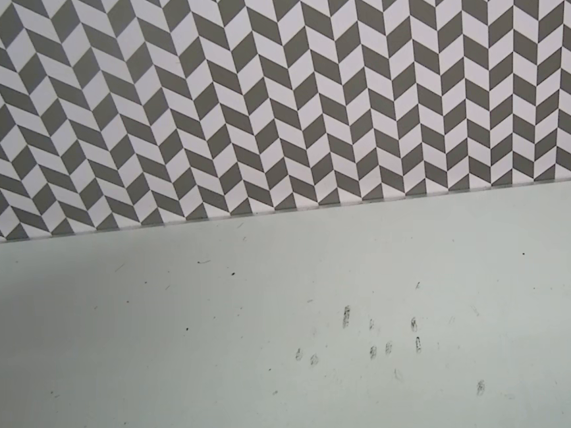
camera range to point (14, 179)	55 cm
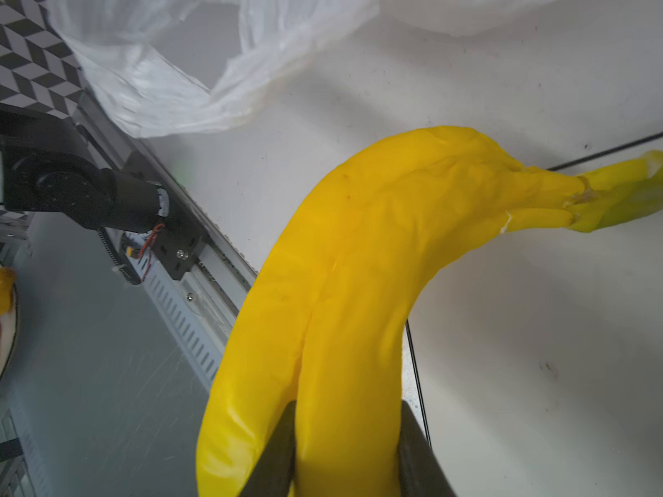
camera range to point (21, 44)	40 cm
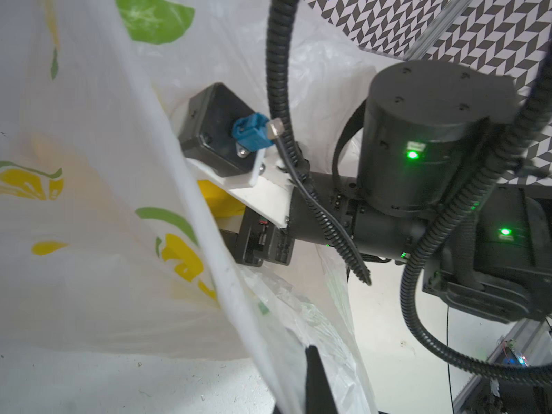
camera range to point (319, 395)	6 cm
